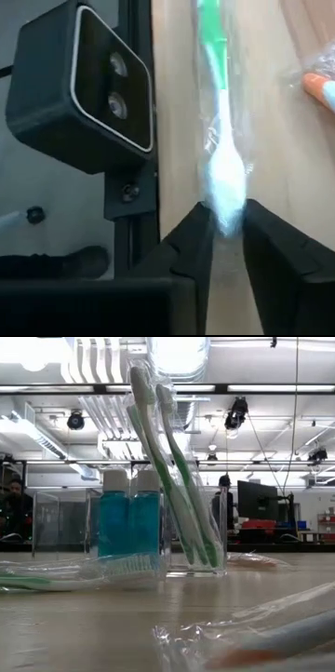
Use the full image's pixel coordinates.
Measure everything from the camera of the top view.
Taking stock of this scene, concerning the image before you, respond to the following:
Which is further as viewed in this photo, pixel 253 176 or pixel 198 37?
pixel 198 37

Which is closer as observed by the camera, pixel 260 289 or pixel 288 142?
pixel 260 289

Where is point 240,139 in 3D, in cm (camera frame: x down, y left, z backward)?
(-1.1, -2.9, -11.9)

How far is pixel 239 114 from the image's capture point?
121 mm

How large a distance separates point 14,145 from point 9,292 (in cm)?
151.2

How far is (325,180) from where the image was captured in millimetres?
103

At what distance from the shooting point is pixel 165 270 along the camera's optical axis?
2.43 inches

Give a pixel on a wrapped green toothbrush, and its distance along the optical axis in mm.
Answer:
(216, 112), 120 mm

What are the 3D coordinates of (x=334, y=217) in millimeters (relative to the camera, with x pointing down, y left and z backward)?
(17, -58, -98)

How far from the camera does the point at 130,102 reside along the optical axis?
0.127 metres

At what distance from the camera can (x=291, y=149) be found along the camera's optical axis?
0.112 m

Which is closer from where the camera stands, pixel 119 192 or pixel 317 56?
pixel 317 56

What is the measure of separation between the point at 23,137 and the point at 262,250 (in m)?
0.089

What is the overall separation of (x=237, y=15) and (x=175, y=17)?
35mm

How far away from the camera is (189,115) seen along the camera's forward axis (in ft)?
0.453

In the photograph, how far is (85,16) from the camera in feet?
0.372

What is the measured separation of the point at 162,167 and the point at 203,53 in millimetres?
55

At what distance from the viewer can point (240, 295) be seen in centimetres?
10.4
